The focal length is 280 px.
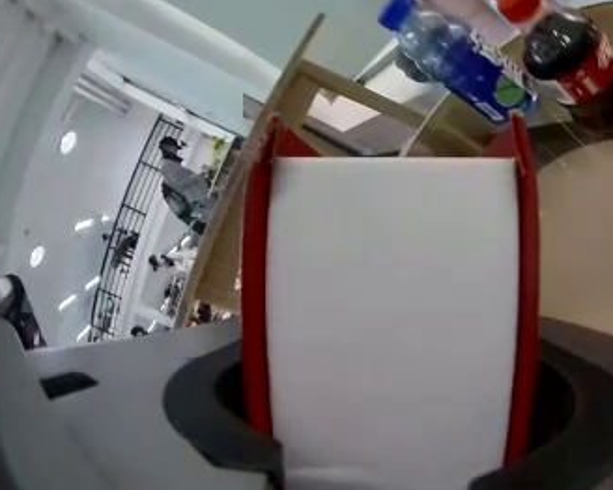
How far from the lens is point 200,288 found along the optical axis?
0.612 m

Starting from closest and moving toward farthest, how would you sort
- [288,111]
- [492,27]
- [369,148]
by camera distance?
[492,27]
[288,111]
[369,148]

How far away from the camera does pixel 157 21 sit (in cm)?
114.1

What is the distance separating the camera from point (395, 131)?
113.0 centimetres

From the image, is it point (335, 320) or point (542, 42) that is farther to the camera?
point (542, 42)

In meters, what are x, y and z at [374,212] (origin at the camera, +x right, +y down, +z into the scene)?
(0.017, -0.008, 0.070)

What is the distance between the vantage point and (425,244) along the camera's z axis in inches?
2.70

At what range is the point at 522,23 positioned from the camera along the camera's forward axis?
0.105 meters

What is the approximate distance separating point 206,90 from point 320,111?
3.422ft

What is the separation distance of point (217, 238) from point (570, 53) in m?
0.603

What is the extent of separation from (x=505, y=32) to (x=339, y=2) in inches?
23.69

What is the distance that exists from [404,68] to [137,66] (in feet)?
8.286

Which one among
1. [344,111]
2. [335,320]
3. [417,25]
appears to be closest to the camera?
[335,320]

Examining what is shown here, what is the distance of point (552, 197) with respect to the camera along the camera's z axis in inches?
15.67

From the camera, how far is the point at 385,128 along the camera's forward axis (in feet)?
3.663

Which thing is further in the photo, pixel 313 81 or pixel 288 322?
pixel 313 81

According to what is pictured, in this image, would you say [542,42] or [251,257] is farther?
[542,42]

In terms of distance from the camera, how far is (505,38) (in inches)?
13.24

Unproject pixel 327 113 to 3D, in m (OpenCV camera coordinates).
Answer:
(0.090, -0.696, 1.411)

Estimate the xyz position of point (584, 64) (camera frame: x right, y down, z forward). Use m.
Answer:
(0.171, -0.106, 0.096)

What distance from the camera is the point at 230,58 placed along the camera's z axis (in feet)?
4.101

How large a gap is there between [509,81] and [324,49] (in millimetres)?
1040

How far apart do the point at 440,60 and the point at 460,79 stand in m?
0.030
